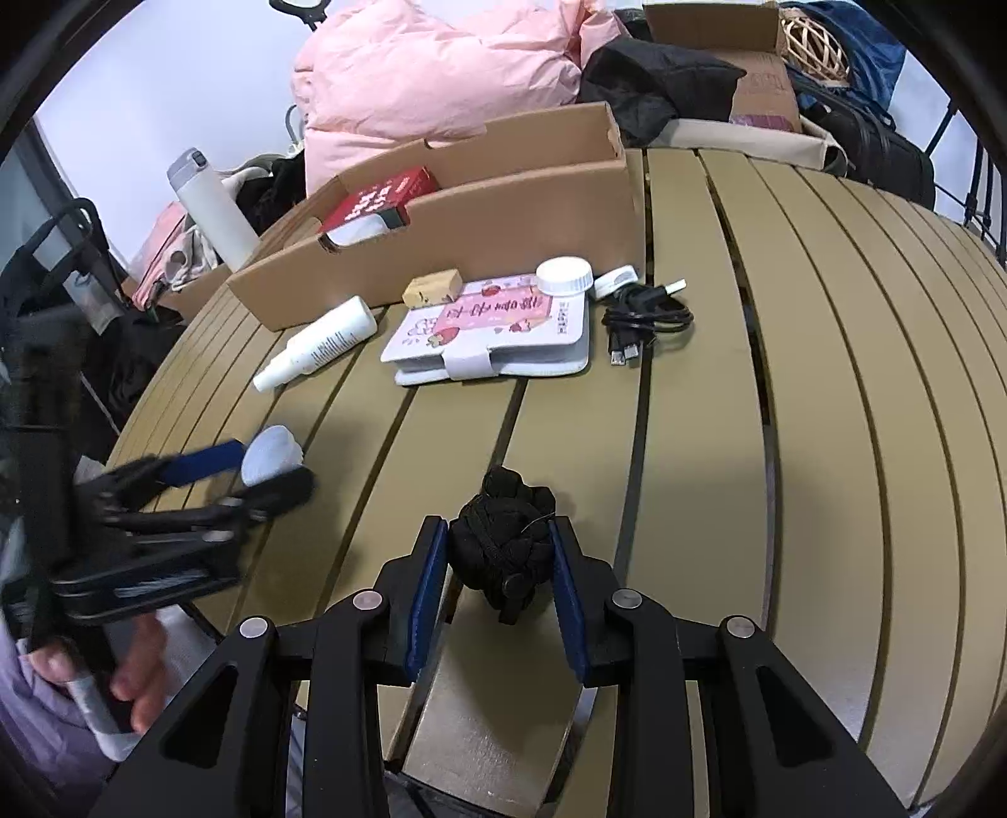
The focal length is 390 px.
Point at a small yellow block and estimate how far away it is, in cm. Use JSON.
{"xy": [433, 289], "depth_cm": 20.6}
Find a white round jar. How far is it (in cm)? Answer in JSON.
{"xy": [564, 277], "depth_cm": 18.1}
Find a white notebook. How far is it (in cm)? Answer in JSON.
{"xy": [497, 333], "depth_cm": 17.6}
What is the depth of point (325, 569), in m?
0.160
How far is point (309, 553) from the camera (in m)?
0.167
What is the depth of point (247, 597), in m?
0.162
